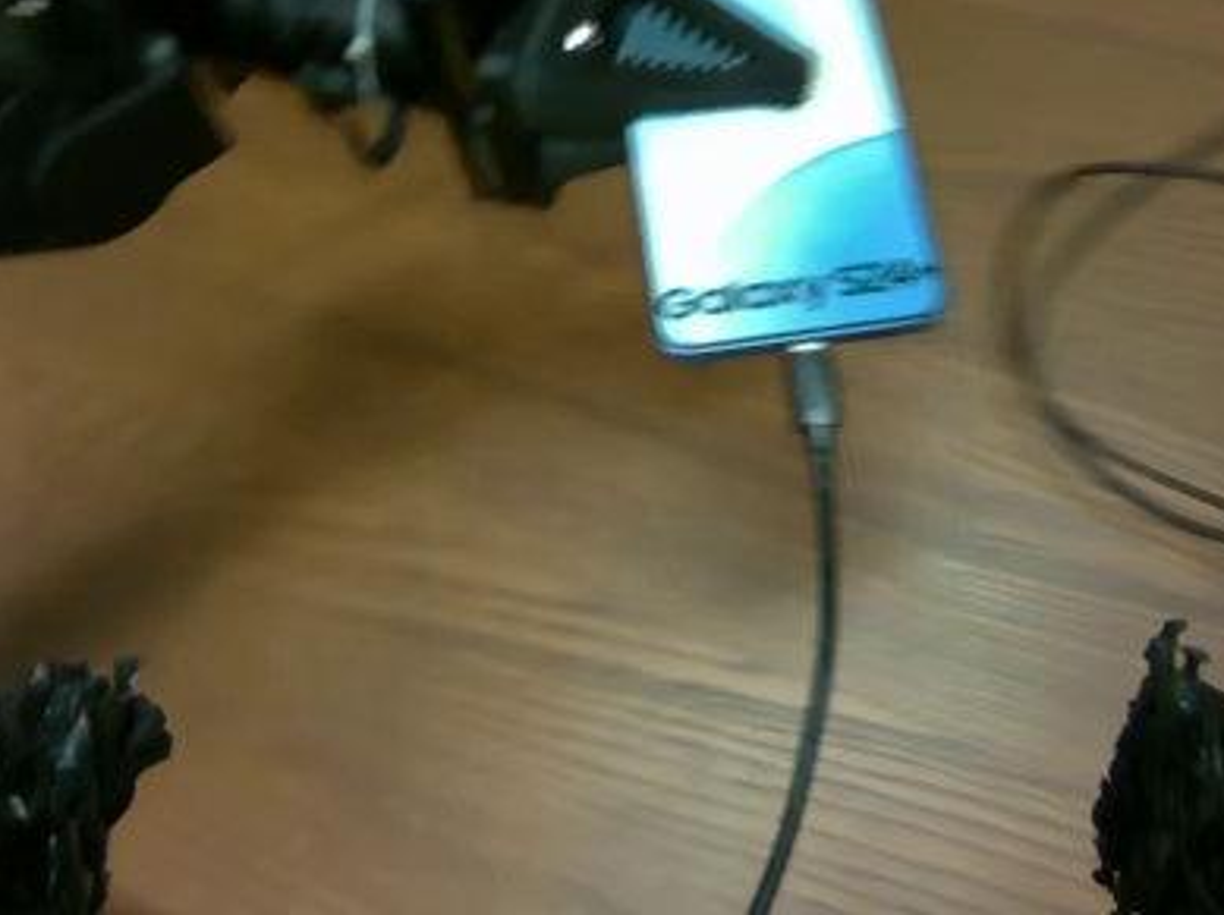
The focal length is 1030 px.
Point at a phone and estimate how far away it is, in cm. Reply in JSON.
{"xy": [778, 190], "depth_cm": 26.6}
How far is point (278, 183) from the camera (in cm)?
59.7
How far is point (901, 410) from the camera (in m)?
0.477
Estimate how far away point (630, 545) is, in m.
0.474
